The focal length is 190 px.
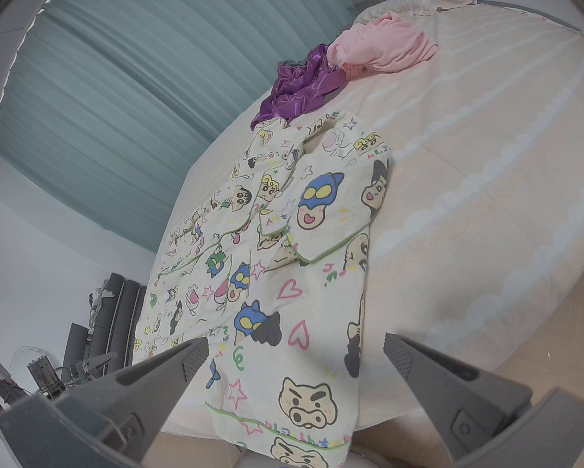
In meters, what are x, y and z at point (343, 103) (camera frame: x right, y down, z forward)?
(0.097, -0.245, 0.309)

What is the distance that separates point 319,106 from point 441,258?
39.4 cm

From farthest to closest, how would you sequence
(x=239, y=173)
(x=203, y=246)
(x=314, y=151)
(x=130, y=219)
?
(x=130, y=219), (x=239, y=173), (x=203, y=246), (x=314, y=151)

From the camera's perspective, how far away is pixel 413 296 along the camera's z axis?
0.11 meters

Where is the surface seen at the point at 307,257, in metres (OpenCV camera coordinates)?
(0.013, 0.020, 0.159)

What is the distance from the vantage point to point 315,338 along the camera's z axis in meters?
0.13

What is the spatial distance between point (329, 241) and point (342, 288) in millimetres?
40

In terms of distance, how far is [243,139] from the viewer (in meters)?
0.60

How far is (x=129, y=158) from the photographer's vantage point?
128.3 cm

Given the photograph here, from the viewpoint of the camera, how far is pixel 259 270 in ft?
0.68

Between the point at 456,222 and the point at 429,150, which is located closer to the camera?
the point at 456,222

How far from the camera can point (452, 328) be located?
0.275ft

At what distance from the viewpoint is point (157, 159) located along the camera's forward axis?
4.549ft

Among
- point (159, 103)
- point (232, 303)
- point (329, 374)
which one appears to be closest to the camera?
point (329, 374)

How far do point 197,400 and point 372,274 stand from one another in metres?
0.25

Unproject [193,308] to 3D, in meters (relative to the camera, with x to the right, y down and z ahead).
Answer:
(-0.152, 0.113, 0.254)

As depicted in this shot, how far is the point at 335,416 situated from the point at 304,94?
0.54 meters

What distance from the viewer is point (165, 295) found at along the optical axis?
0.36 metres

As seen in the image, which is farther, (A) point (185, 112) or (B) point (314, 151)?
(A) point (185, 112)

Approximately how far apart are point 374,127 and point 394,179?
0.342 ft

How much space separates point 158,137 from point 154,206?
727 mm

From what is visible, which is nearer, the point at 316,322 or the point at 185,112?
the point at 316,322

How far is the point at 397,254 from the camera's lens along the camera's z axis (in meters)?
0.13
